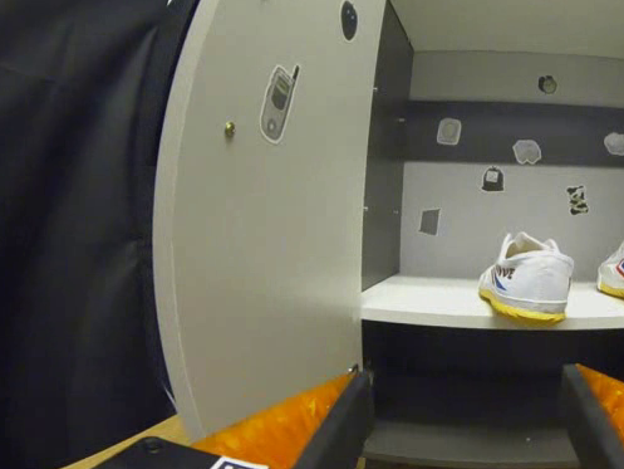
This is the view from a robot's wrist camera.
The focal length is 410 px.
Guess how far the point at [579, 272] is from the lens. Give it in meters. Number only.
=> 0.566
Check whether the point at [377, 169] lies at a greater depth than the point at [569, 313].
=> Yep.
Compared with the point at [304, 223], is the point at [517, 28] farther from the camera?
=> Yep.
